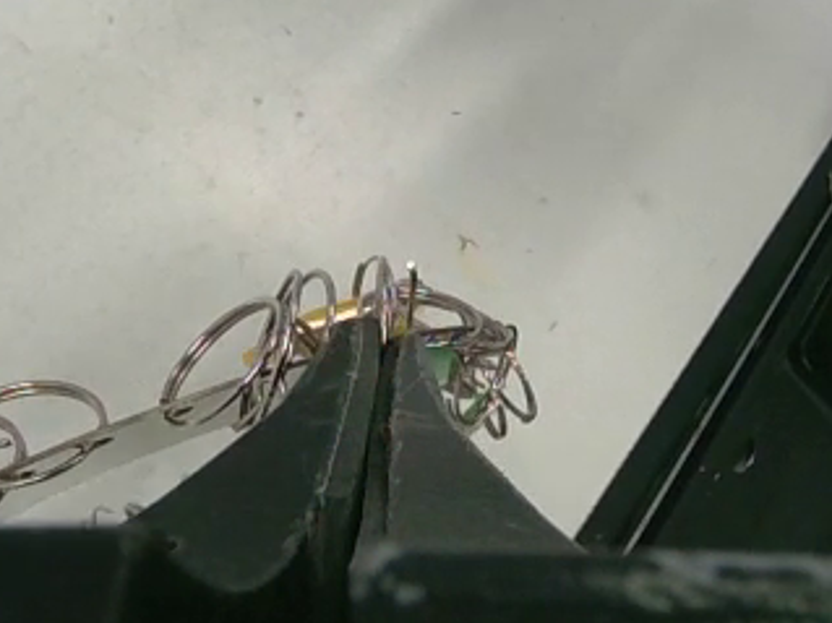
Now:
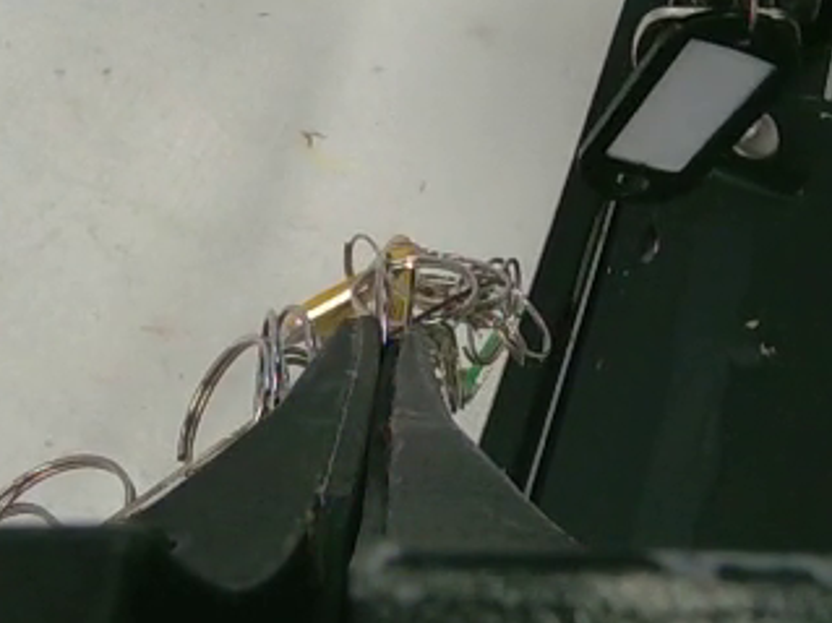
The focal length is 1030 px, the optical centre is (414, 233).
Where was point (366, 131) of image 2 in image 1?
[516, 254]
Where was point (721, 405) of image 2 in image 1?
out of view
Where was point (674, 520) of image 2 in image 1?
out of view
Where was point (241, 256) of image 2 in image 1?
hidden
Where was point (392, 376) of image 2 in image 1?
on the gripper
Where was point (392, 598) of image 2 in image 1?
on the gripper
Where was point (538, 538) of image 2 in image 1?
on the gripper
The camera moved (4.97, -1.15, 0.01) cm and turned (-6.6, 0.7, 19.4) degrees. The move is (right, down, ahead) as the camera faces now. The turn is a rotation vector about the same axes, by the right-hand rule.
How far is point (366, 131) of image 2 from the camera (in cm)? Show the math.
Match in image 1: (516, 254)
Lens distortion: small
With the camera's turn undone = (516, 254) rotated by (6.6, -0.7, -19.4) degrees = (485, 104)
Shift in x = 485 - 366 = 119 px
Pixels from centre = 485 - 414 = 71 px
Depth = (focal length * move right - pixels from centre * move ahead) / shift = (1030 * 4.97 - 71 * 0.01) / 119 = (5119.1 - 0.71) / 119 = 5118.39 / 119 = 43.0 cm
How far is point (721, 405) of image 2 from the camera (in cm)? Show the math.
Match in image 1: out of view, so can't triangulate
Estimated depth ≈ 41.9 cm
